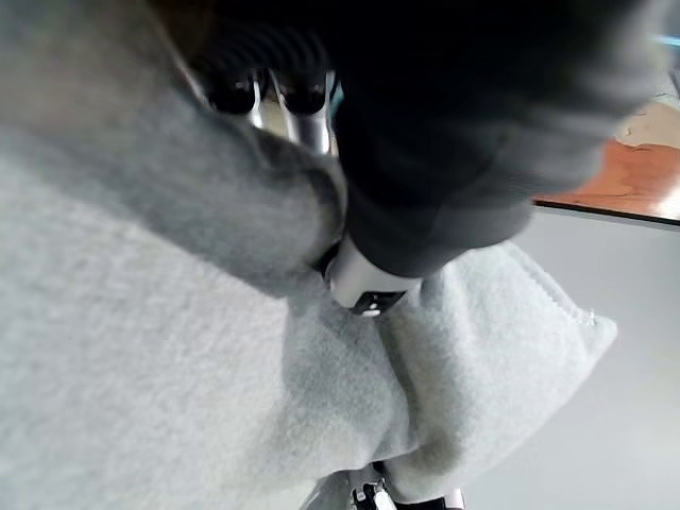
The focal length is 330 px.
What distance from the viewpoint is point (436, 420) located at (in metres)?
0.12

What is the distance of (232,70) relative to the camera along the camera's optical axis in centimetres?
7.4

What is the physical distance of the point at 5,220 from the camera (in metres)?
0.06

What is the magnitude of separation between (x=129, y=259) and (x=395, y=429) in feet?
0.35

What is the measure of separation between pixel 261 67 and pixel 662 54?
0.07m

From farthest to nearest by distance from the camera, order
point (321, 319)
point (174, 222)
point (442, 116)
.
point (321, 319) > point (174, 222) > point (442, 116)

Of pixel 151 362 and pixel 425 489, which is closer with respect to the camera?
pixel 151 362

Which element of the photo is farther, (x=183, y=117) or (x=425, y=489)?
(x=425, y=489)

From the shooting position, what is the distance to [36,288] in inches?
2.40

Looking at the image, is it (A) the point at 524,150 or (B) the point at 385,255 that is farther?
(B) the point at 385,255

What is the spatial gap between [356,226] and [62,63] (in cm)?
5.8

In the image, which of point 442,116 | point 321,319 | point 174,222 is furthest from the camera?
point 321,319

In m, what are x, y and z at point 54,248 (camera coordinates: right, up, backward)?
(-0.054, 0.005, -0.062)

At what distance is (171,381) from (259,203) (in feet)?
0.17

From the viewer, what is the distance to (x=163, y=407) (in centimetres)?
8.5

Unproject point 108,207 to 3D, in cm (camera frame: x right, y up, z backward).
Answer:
(-4.6, 1.3, -6.5)

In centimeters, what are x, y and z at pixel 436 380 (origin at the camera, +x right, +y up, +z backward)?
(3.1, -3.7, -11.5)

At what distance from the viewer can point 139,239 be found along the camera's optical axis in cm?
7.1

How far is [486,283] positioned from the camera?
11.5cm

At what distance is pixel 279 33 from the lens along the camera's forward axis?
0.208ft

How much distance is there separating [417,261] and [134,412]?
0.253 ft

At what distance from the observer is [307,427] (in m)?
0.12
